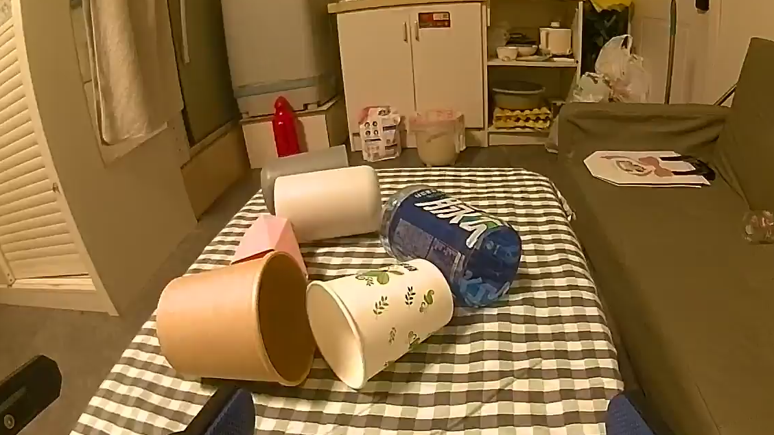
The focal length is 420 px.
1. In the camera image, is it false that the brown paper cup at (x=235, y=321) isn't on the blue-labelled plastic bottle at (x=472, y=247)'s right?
no
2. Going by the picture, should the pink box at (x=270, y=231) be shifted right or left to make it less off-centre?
right
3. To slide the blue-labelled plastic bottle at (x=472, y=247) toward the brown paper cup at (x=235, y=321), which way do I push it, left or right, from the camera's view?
left
